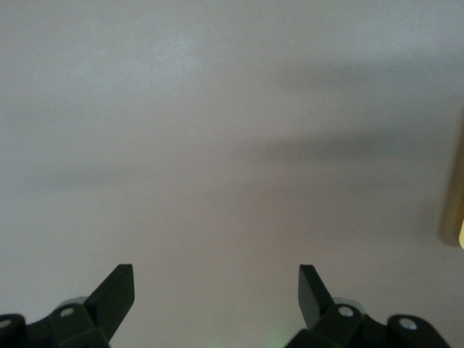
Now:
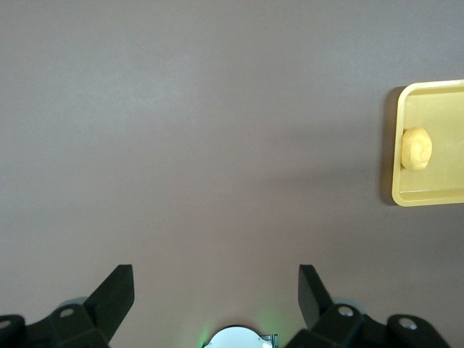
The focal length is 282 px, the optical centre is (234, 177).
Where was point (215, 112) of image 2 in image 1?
[219, 119]
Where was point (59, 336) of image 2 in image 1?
on the gripper
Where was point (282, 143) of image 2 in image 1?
[311, 165]
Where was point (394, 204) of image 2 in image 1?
[459, 246]
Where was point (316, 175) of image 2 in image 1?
[355, 206]
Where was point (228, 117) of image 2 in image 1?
[236, 126]
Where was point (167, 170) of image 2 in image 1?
[155, 193]
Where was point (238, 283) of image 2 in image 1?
[246, 322]
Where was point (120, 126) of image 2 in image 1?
[91, 136]
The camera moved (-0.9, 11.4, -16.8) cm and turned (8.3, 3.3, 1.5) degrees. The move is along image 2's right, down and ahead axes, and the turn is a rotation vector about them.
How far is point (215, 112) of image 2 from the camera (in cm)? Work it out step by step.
In image 1: (219, 119)
Lens distortion: small
Corrected for the turn = (219, 119) rotated by (-8.3, -3.3, -1.5) degrees = (202, 161)
Shift in y = 161 - 112 = 49 px
Pixels from centre = 161 - 177 = -16 px
Depth = (focal length * move down - pixels from centre * move ahead) / shift = (282 * 11.4 - (-16) * (-16.8)) / 49 = (3214.8 - 268.8) / 49 = 2946 / 49 = 60.1 cm
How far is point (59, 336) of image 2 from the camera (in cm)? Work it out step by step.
In image 1: it moves with the camera, so can't triangulate
Estimated depth ~ 9.0 cm
